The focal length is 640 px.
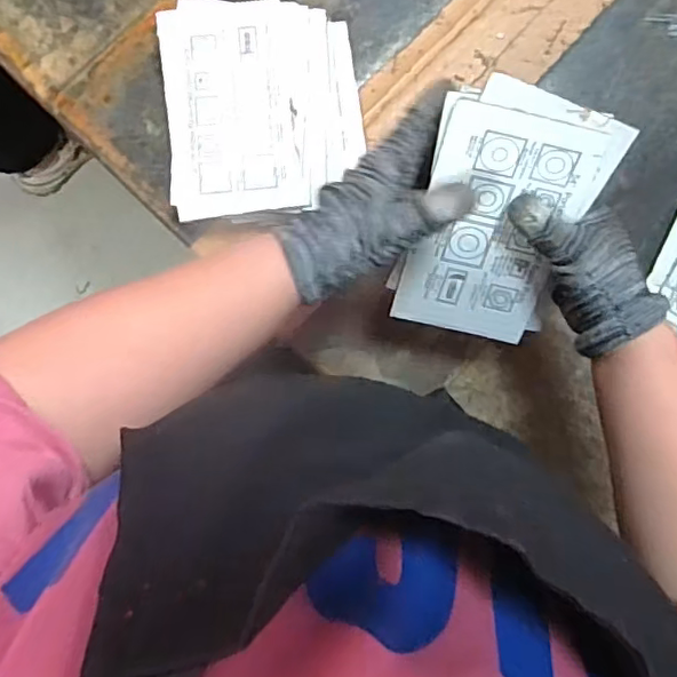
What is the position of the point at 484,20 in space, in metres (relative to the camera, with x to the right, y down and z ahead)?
(0.128, -0.280, 0.508)

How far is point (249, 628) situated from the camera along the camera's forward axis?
0.174 metres

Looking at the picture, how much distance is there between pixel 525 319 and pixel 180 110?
304 millimetres

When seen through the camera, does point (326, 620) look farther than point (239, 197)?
No

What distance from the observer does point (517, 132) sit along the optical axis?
344 mm

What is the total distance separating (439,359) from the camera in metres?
0.535

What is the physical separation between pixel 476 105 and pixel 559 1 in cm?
26.7

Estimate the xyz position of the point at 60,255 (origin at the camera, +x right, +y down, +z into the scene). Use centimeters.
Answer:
(-54.6, -18.1, 131.2)

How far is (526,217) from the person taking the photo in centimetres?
36.5

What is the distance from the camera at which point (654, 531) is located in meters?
0.357

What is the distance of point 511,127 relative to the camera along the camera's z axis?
343mm

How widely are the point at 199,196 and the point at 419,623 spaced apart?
35.9cm

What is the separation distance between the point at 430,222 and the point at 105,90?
338mm

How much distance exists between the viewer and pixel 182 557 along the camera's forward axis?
210 mm

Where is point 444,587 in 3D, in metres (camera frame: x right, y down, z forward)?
(0.037, 0.079, 0.228)

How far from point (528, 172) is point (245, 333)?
0.189 meters

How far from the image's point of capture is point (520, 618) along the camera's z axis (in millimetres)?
229

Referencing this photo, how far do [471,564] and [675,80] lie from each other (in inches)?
18.99

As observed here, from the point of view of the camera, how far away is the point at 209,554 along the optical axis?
0.211 meters
